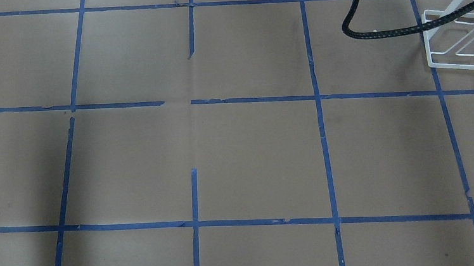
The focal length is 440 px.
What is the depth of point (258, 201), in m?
0.797
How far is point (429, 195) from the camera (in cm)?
78.6
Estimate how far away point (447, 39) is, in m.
0.900
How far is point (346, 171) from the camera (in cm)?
80.9
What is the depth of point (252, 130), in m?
0.854
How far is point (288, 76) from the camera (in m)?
0.898
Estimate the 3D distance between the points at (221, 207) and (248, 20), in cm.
40.6
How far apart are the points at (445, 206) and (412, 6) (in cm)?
42.7
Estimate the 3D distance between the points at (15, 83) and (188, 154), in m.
0.397
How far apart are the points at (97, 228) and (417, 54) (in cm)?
71.8
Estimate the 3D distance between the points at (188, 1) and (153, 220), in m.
0.486
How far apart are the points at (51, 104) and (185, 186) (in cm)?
32.3
